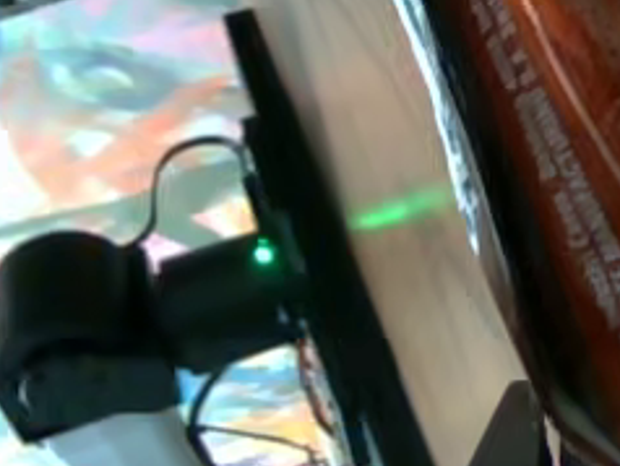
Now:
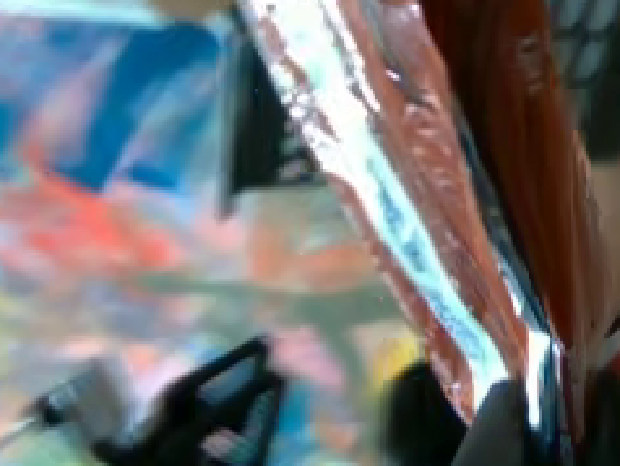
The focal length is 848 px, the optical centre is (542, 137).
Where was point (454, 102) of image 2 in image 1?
moved
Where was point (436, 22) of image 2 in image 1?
moved
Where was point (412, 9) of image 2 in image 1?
moved
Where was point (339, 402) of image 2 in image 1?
hidden
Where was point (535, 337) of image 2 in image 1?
moved
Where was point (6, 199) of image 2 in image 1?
out of view
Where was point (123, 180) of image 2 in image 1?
out of view
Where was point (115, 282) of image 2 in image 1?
out of view
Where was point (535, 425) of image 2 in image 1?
on the gripper
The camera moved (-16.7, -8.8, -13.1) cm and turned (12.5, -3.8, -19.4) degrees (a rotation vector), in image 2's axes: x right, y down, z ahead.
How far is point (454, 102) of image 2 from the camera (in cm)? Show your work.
Same point in image 1: it moved, so can't triangulate
Estimated depth ≈ 8.2 cm
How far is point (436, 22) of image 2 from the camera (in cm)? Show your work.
Same point in image 1: it moved, so can't triangulate
Estimated depth ≈ 8.2 cm
